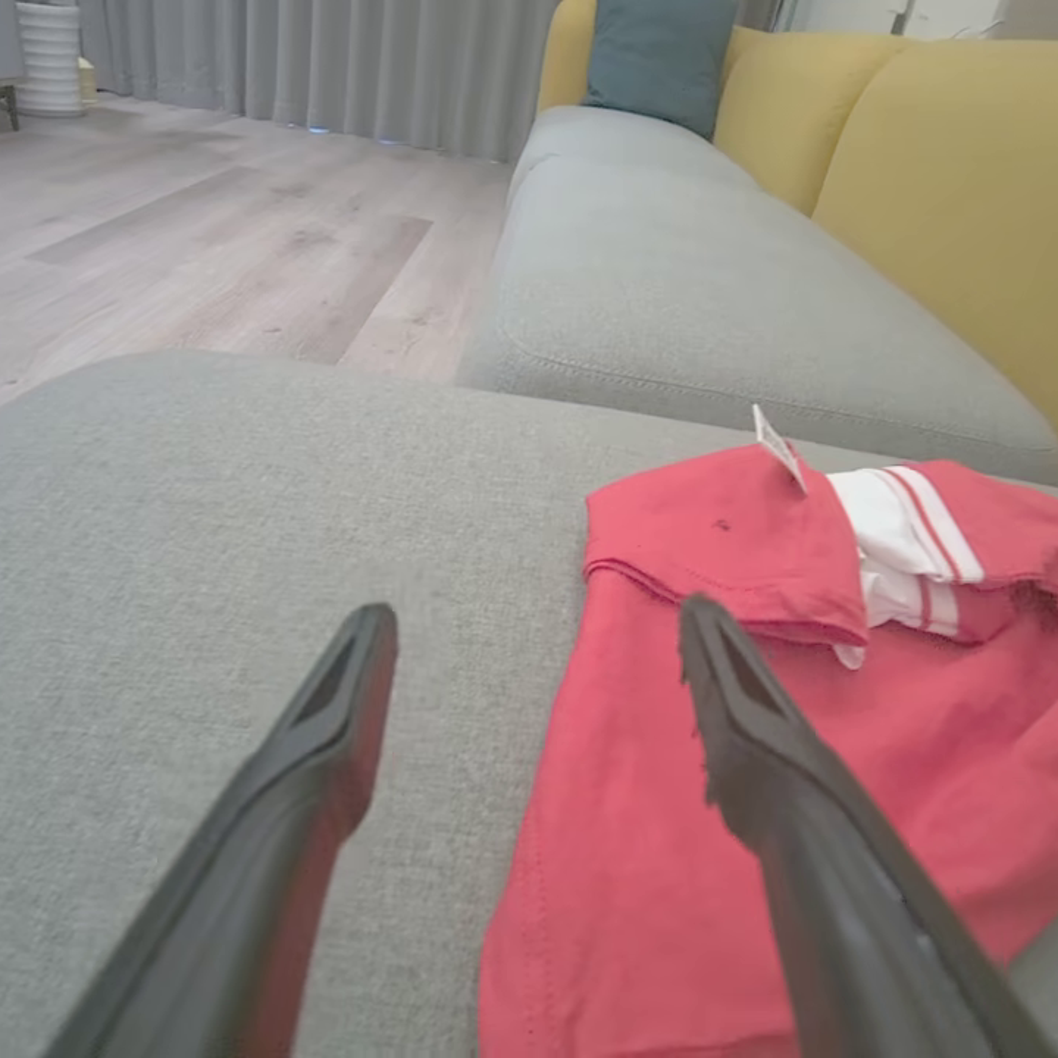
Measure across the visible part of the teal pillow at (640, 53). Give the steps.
Real span ~ 43.8 cm
Edge pixels: (592, 44), (721, 69)
Span in the image = sqrt((721 - 592)**2 + (69 - 44)**2) = 131 px
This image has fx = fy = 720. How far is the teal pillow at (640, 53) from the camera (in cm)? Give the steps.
Depth = focal length * real span / span in the image = 720 * 43.8 / 131 = 240.7 cm
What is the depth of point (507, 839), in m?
0.195
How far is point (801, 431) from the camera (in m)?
0.617
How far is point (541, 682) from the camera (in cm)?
23.8
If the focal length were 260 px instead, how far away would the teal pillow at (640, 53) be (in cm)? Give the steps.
Depth = focal length * real span / span in the image = 260 * 43.8 / 131 = 86.9 cm
